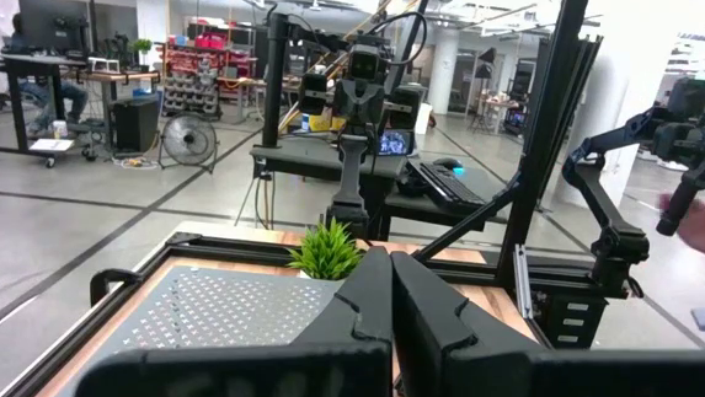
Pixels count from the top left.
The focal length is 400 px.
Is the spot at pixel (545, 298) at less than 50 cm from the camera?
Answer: No
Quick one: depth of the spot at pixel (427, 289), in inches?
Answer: 3.2
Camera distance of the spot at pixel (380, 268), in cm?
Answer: 9.1
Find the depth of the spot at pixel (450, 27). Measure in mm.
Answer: 3650
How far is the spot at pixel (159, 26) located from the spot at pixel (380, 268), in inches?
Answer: 227.9
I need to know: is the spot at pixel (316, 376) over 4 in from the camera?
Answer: No
